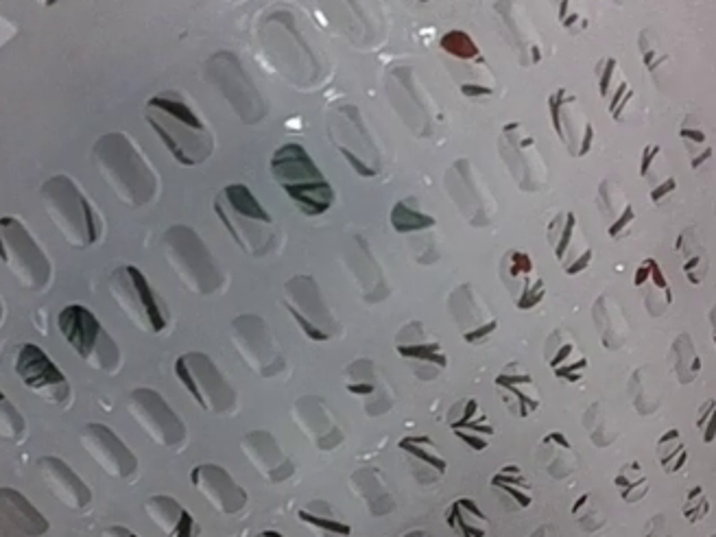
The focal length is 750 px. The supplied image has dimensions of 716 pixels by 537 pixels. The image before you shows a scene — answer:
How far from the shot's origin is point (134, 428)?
10.9cm

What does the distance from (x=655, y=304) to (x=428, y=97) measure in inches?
2.16

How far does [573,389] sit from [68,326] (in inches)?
3.29

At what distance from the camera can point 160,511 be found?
11.4 cm

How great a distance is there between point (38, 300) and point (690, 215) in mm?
108

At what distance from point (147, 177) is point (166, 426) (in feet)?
0.127

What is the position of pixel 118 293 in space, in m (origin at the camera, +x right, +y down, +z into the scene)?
(-0.035, 0.004, 0.104)

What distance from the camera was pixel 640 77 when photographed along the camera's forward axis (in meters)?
0.114

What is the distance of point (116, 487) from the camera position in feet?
0.364

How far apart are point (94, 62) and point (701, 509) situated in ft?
0.461

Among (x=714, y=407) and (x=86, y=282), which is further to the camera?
(x=714, y=407)

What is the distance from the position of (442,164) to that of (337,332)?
0.030 meters

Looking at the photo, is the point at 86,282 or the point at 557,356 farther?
the point at 557,356

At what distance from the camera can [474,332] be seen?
11.9cm

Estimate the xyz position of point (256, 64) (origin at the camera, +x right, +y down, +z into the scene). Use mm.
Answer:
(-14, -29, 101)

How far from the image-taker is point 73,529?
11.1 cm

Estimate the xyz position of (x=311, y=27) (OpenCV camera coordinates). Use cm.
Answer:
(-0.6, -3.4, 10.2)

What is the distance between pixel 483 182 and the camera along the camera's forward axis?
0.369 ft

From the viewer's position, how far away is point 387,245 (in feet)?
0.366

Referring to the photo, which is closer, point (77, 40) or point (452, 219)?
point (77, 40)

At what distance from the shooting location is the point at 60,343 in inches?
4.06
